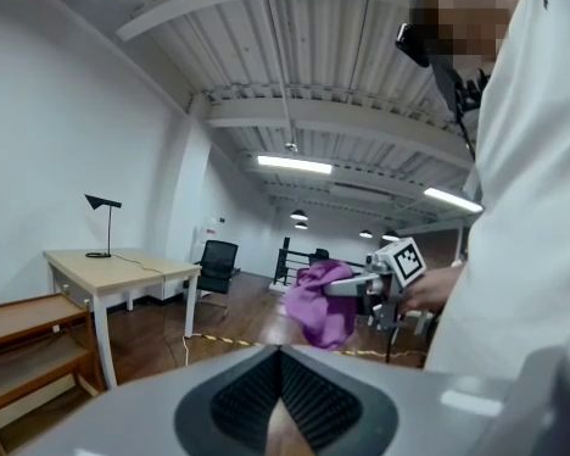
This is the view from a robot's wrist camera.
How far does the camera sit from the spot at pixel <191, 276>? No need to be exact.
133 centimeters
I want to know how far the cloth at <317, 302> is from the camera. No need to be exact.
28 centimeters
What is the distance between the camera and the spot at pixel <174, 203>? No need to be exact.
181 centimeters
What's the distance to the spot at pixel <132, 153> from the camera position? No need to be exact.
138 centimeters
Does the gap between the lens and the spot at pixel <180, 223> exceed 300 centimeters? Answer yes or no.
No
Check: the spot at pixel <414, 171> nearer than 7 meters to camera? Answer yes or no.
Yes
